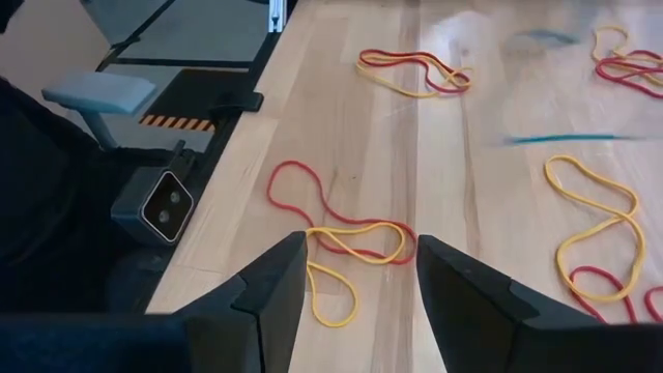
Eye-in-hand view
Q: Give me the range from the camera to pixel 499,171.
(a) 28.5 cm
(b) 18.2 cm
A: a
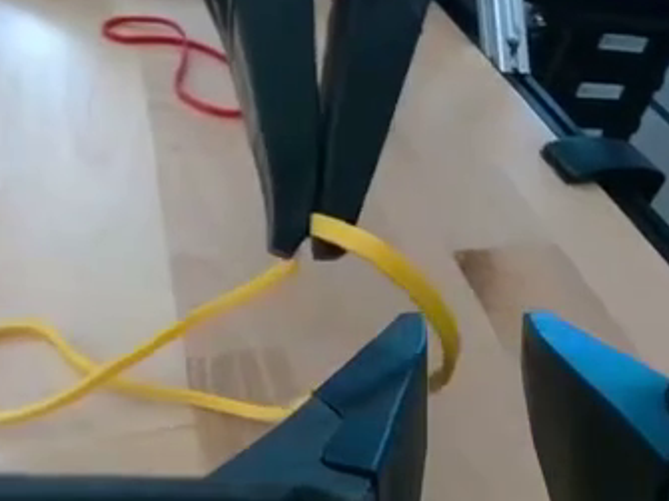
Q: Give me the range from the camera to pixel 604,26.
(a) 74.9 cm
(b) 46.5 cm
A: b
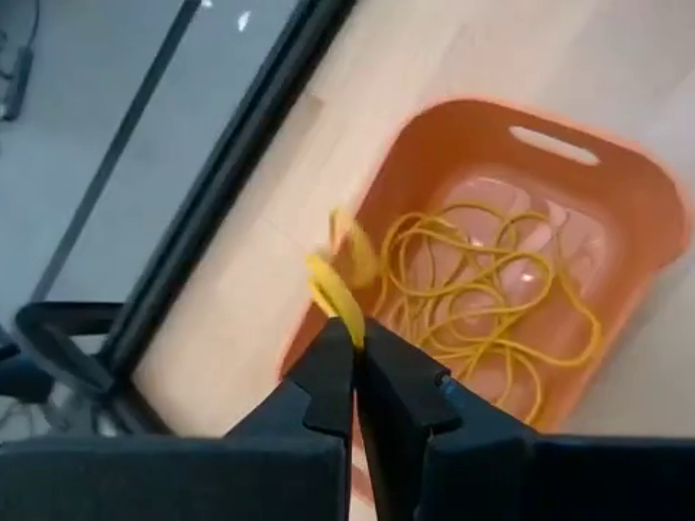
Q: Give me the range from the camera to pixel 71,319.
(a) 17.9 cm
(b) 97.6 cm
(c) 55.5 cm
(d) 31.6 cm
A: d
